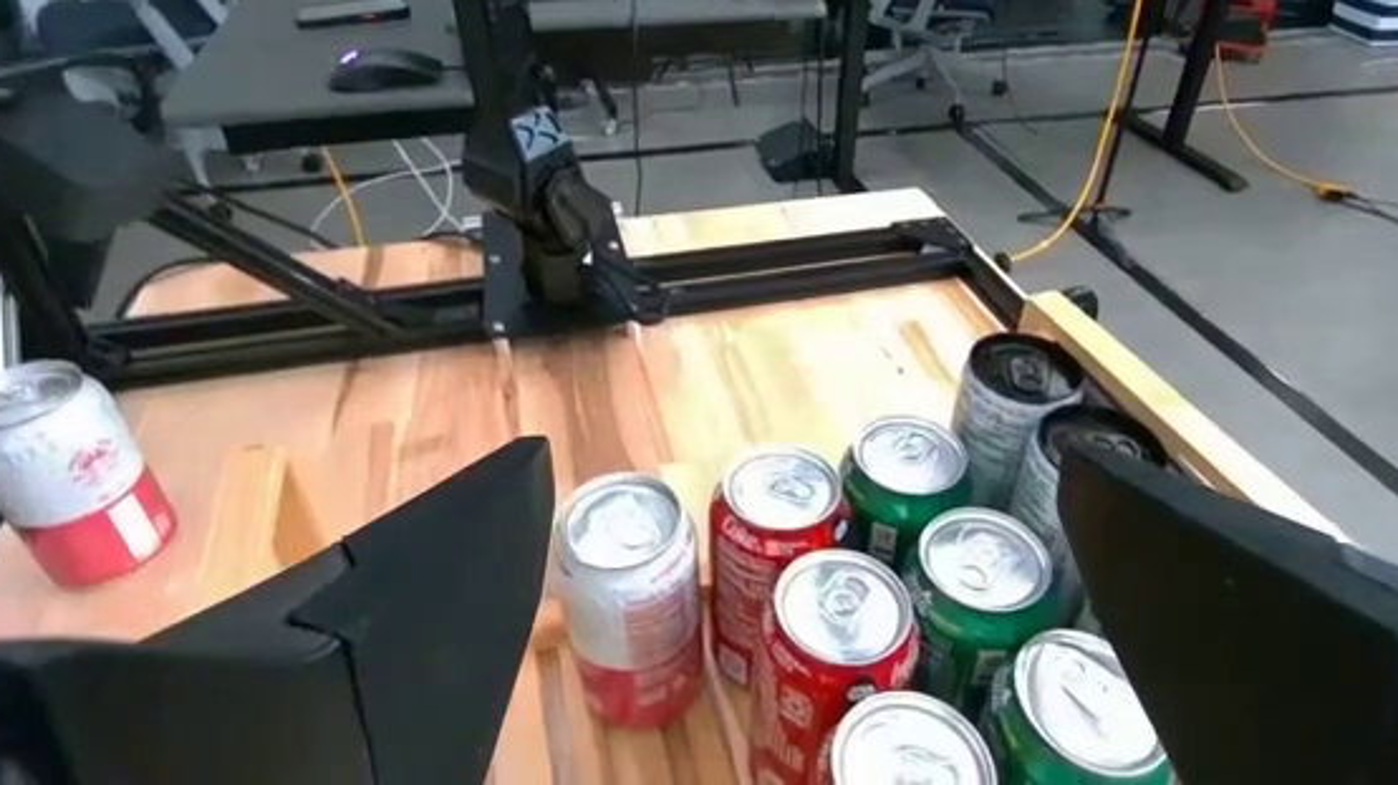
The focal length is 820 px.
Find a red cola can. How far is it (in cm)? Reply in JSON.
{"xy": [775, 503], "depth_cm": 36.1}
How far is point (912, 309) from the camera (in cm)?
72.1
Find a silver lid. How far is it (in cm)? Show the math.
Location: (904, 743)
Opposite edges: (834, 738), (980, 738)
Apparent size = 980 − 834 = 146 px
Physical size ≈ 5.0 cm
Distance from the camera = focal length × physical size / apparent size = 820 × 5.0 / 146 = 28.1 cm
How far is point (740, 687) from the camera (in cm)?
42.1
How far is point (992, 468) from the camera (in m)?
0.389
